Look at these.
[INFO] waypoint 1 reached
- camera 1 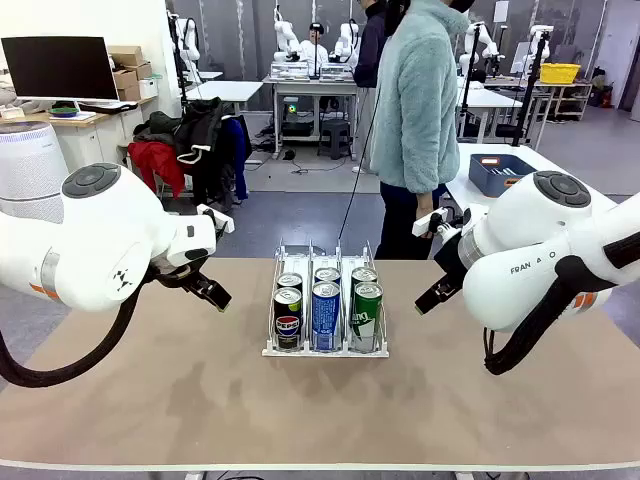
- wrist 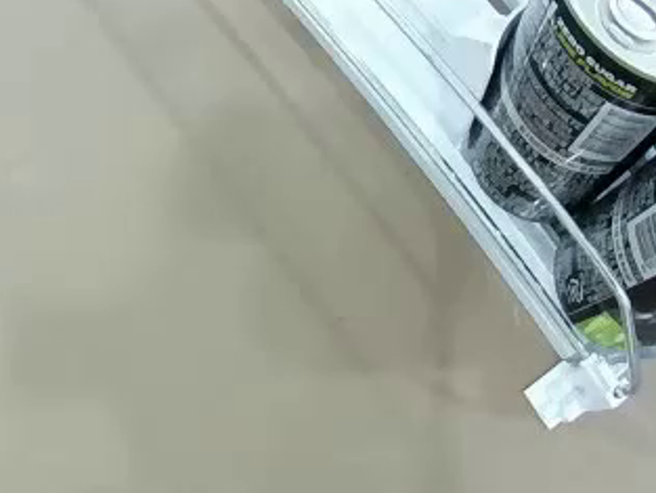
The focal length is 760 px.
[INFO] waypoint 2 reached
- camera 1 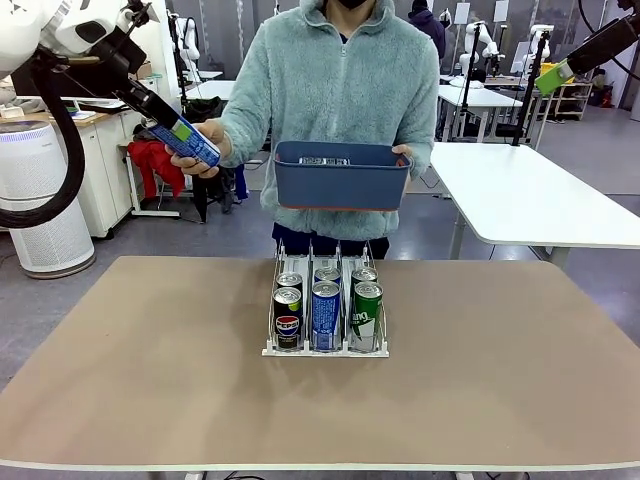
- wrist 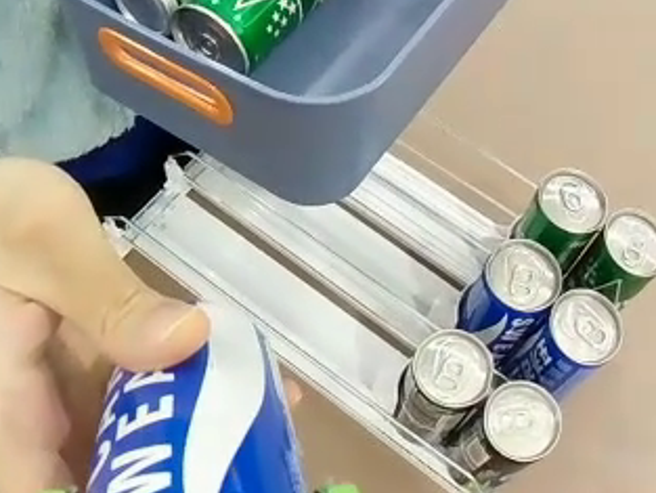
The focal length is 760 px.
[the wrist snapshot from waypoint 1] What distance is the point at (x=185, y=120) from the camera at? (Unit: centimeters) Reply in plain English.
About 27.9 cm from the camera.
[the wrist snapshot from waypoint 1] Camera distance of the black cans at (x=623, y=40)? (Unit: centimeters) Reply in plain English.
Its depth is about 15.7 cm.
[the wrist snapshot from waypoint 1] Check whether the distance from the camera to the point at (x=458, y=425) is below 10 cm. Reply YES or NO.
NO
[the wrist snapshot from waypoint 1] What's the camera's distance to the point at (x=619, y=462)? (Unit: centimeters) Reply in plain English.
The camera is 25.8 cm from the point at (x=619, y=462).
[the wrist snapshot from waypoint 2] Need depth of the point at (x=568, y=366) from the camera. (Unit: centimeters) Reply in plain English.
Roughly 46.8 cm.
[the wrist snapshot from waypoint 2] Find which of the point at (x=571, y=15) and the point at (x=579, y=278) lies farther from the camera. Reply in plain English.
The point at (x=571, y=15) is the more distant one.
